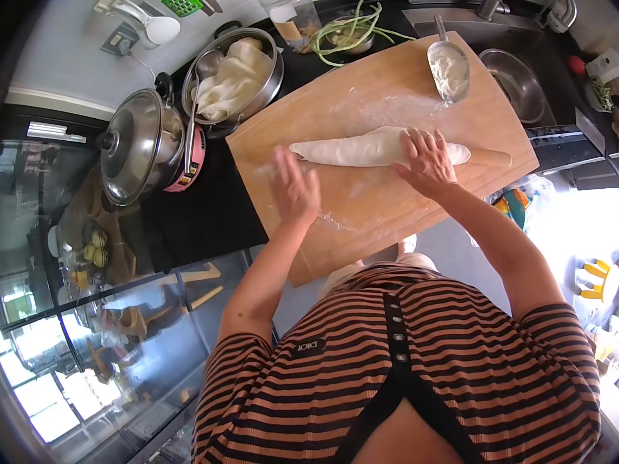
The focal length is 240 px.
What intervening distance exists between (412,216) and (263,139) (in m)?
0.357

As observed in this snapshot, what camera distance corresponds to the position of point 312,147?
1.434ft

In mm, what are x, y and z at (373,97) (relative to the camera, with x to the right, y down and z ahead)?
(129, -286, 434)

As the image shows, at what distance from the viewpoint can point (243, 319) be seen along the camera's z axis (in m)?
0.320

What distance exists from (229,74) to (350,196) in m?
0.425

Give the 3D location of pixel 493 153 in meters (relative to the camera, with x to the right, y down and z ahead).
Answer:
(0.366, -0.162, 0.357)

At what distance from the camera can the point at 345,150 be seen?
42.1cm

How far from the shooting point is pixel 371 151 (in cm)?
40.9

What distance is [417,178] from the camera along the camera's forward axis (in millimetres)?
383

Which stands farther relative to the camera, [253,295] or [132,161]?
[132,161]

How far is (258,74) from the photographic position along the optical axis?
454 mm

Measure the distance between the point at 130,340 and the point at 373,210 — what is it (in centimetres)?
180.3

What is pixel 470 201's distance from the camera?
30.0 cm

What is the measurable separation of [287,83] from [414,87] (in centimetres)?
31.5

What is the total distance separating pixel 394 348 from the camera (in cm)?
19.2

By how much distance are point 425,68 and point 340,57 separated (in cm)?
19.7

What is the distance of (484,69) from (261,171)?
1.908 feet

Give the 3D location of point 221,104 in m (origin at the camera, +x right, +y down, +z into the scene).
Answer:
(-0.207, -0.290, 0.466)

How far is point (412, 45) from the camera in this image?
1.246ft
